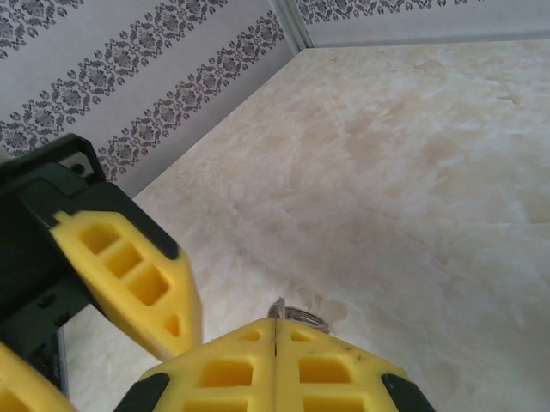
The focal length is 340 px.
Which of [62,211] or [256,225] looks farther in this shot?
[256,225]

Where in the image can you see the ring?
(301, 314)

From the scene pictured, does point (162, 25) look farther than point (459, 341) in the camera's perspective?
Yes

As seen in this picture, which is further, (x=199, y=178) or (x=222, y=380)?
(x=199, y=178)

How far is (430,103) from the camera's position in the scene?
0.434 meters

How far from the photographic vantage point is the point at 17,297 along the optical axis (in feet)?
0.414

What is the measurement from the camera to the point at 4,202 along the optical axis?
0.359ft

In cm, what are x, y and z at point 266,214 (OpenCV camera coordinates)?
(-1.1, 0.6, 44.6)

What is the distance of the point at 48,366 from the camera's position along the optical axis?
17.06 inches

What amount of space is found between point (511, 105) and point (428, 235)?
19.0cm

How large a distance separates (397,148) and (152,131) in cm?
51.7

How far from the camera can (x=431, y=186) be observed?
34.6 cm

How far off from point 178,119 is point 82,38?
22.2 centimetres

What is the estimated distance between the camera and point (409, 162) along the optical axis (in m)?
0.384

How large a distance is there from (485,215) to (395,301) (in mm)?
111

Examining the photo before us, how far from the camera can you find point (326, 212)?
15.53 inches

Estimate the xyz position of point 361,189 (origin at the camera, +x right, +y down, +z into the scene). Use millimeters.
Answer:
(100, -24, 393)

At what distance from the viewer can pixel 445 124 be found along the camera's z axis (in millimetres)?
396
